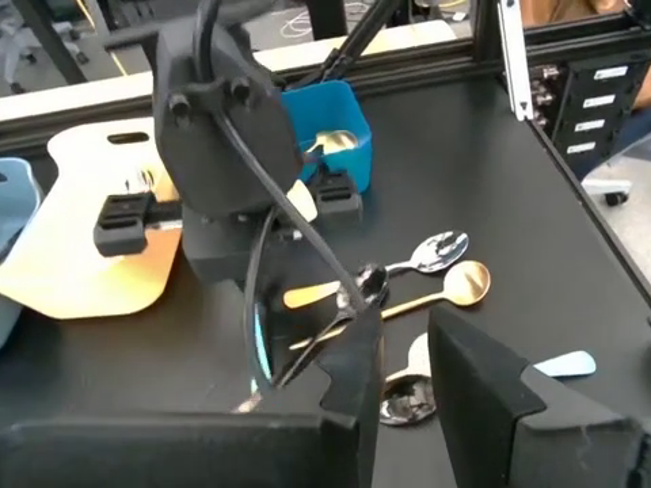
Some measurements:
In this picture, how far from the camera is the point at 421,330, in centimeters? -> 35.3 cm
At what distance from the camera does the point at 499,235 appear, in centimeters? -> 40.0 cm
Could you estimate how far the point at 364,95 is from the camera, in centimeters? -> 57.7 cm
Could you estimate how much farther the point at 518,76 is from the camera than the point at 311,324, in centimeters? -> 12.4 cm
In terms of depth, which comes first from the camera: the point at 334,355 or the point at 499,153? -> the point at 334,355
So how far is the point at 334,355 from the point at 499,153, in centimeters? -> 45.3 cm
